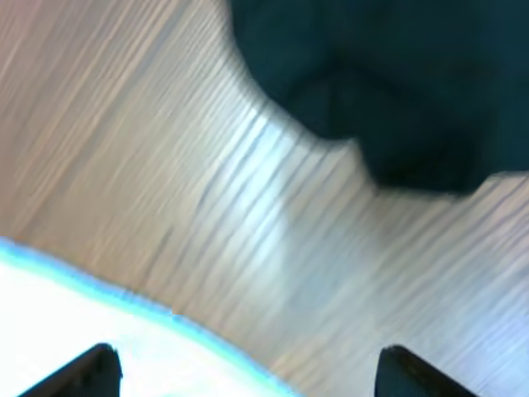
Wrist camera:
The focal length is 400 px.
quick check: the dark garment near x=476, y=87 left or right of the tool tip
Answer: Right
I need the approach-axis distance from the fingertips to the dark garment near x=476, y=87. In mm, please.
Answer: About 161 millimetres
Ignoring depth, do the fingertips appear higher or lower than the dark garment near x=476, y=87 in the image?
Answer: Lower
